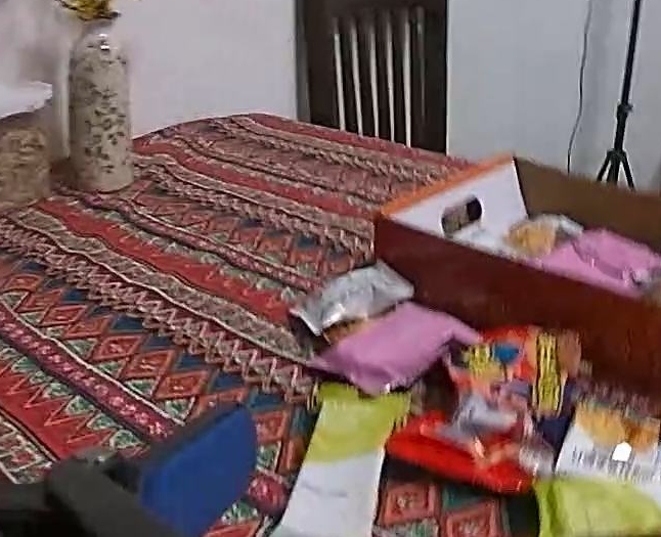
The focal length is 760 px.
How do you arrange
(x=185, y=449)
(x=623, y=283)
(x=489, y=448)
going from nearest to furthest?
(x=185, y=449)
(x=489, y=448)
(x=623, y=283)

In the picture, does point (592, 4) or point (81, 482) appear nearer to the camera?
point (81, 482)

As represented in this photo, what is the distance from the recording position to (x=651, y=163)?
6.480ft

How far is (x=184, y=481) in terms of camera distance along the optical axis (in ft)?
0.36

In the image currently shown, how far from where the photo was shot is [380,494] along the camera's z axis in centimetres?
40.3

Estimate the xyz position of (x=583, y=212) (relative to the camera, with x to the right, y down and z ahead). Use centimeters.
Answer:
(24.5, -5.4, 70.9)

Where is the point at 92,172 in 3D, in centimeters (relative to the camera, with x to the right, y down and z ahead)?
(-27.1, -10.3, 82.3)

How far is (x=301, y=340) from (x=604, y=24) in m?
1.70

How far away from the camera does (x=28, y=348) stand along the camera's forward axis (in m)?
0.54

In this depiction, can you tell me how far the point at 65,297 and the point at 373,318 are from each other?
0.853 ft

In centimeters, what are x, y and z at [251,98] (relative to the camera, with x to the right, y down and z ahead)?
(-13.0, -26.2, 117.1)

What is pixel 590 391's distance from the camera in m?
0.49

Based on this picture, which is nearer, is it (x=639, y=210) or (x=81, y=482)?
(x=81, y=482)

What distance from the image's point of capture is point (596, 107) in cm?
199.2

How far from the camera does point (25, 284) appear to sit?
2.044 ft

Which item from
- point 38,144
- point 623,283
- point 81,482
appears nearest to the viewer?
point 81,482

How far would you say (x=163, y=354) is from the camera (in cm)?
53.5

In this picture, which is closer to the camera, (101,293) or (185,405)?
(185,405)

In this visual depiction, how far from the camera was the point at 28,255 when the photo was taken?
2.189 ft

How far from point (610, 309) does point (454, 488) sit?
16.7cm

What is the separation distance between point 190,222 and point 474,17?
1.04m

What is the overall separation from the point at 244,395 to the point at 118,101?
0.45 metres

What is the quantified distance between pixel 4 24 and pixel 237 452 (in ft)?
2.74
